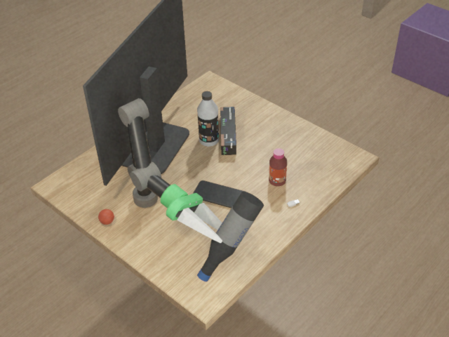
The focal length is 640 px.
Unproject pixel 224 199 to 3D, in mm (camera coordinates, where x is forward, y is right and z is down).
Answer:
(1789, 1, 85)

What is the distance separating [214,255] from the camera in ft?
4.84

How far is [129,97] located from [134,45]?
0.14 metres

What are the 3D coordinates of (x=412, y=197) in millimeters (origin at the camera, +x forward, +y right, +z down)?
(2700, 794, 123)

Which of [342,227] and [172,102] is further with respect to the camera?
[342,227]

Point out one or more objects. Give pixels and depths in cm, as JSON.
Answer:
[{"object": "phone", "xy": [217, 193], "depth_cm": 180.5}]

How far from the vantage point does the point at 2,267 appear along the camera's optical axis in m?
2.48

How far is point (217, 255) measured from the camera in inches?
57.88

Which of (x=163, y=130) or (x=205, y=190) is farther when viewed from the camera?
(x=163, y=130)

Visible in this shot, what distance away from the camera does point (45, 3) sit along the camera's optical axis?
12.932 ft

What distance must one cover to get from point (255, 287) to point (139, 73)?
1.01 m

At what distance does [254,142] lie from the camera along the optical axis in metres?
1.97

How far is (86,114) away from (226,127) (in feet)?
4.52

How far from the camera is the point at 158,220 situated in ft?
5.73

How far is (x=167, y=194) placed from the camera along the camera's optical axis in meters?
1.50

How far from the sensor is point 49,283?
95.08 inches

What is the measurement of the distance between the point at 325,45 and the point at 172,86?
1773mm

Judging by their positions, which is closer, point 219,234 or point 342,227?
point 219,234
